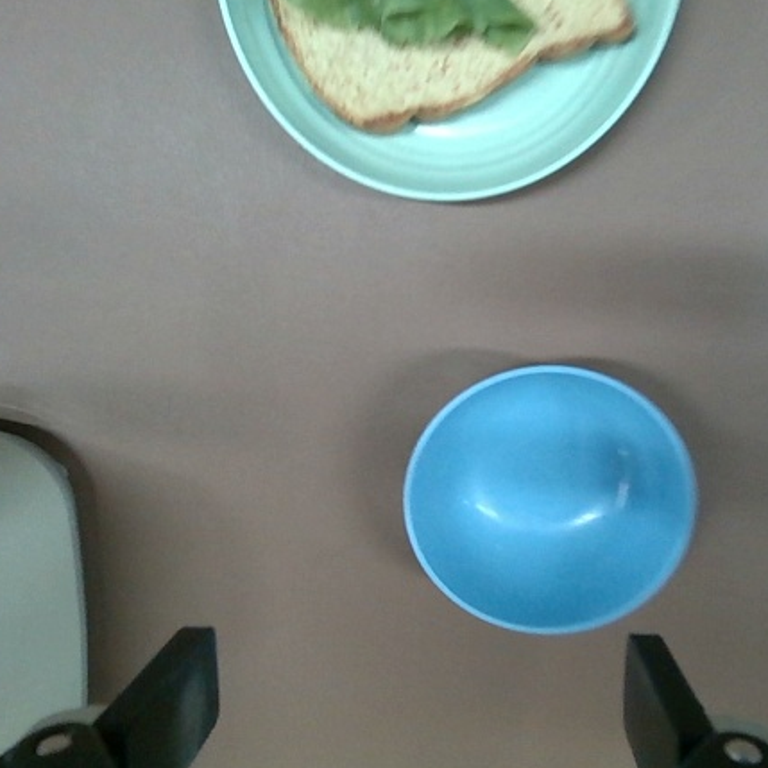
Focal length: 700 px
Does the end effector need a leftward or rightward shift to align with the blue bowl at pixel (550, 482)? Answer: Right
Would a 9.7 cm advance of the TCP along its approach vector fall short of the blue bowl at pixel (550, 482)? (Y/N) Answer: Y
For alignment with the blue bowl at pixel (550, 482), how much vertical motion in the tool frame does the gripper need? Answer: Up 0.5 cm
